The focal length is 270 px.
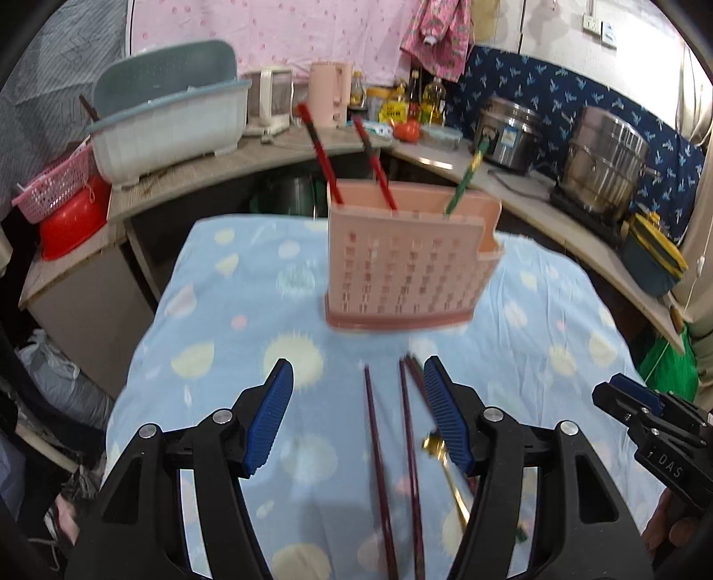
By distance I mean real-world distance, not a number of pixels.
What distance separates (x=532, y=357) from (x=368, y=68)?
4.058 ft

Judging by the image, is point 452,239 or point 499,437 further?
point 452,239

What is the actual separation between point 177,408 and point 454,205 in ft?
1.130

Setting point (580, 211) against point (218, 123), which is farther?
point (580, 211)

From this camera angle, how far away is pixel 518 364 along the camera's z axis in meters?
0.280

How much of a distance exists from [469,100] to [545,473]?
1430 millimetres

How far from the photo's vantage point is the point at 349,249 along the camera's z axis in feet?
0.769

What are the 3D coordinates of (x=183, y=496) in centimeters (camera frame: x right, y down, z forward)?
(-14.6, 17.3, 14.5)

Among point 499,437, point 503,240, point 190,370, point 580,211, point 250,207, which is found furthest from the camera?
point 250,207

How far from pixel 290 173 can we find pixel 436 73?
2.928 ft

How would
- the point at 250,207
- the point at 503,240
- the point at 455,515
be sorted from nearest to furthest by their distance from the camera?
1. the point at 455,515
2. the point at 503,240
3. the point at 250,207

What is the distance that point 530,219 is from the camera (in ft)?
1.833

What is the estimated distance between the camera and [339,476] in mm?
190

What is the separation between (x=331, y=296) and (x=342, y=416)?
120 millimetres

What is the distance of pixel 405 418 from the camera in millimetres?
233

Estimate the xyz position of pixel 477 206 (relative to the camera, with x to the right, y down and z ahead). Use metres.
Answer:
(0.134, -0.093, 0.275)

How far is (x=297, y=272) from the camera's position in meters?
0.351

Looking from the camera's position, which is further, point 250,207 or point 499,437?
point 250,207

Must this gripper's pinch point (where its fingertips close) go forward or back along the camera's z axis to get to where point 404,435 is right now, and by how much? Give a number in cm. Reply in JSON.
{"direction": "forward", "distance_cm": 9.1}

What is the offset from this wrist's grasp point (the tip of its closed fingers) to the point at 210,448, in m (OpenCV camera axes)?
(-0.039, 0.007, -0.074)

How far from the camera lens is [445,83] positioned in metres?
1.027

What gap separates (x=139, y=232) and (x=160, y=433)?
1.951 feet

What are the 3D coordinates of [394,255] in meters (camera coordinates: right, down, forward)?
(0.033, -0.030, 0.239)

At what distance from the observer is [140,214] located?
42.6 centimetres

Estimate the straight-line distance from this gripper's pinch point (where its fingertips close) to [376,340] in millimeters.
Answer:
167

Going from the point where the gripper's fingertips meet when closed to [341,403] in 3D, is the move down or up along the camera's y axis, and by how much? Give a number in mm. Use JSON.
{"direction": "down", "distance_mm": 71}

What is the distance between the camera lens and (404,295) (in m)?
0.274
